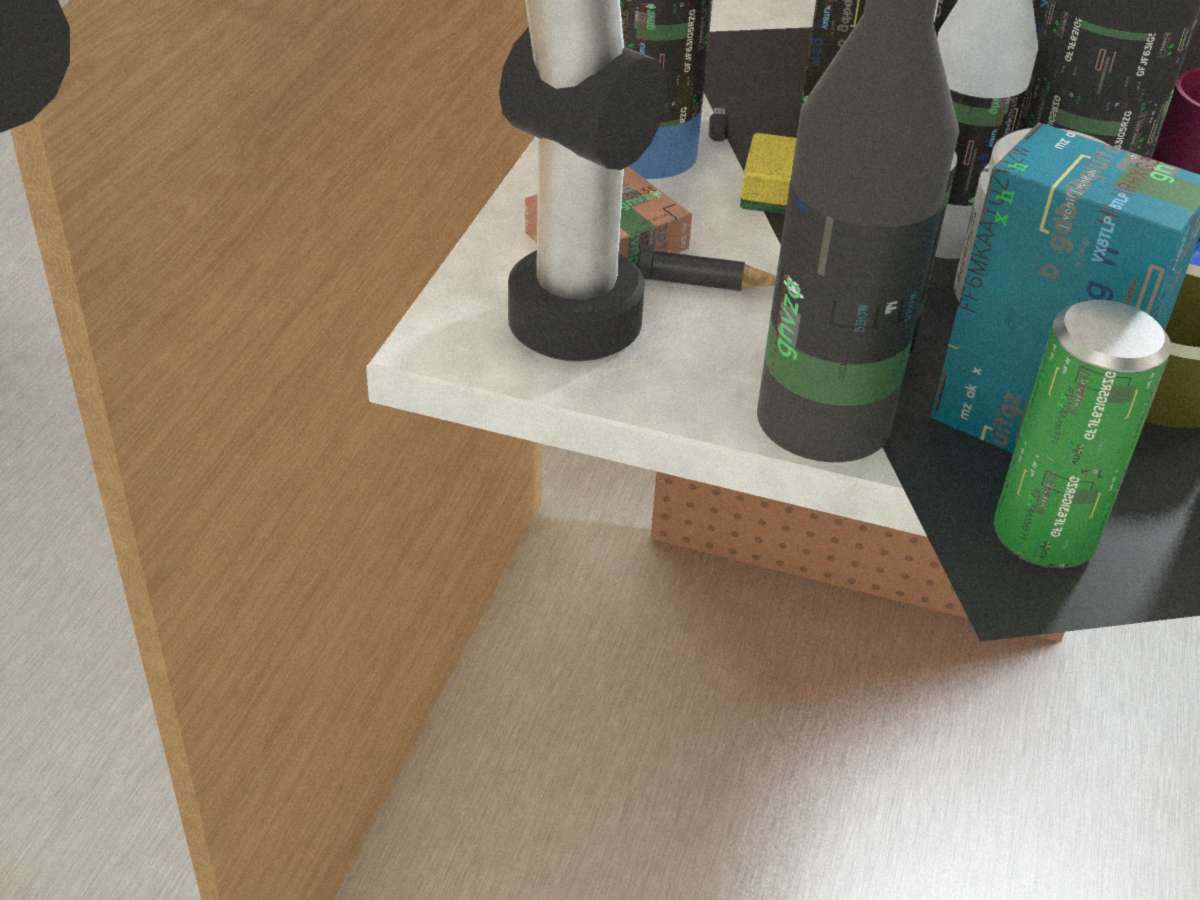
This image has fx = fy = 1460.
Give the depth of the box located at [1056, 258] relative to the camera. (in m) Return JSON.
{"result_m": 0.726}

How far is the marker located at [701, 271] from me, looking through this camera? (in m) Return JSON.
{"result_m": 0.903}

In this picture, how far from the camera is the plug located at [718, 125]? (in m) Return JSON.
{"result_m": 1.051}

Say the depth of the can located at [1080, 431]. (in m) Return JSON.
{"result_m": 0.677}

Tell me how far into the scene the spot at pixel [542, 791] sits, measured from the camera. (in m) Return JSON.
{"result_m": 1.727}

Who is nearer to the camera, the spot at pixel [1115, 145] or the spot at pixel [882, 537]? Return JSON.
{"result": "spot at pixel [1115, 145]"}

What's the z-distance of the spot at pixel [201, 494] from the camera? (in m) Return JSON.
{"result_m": 1.077}

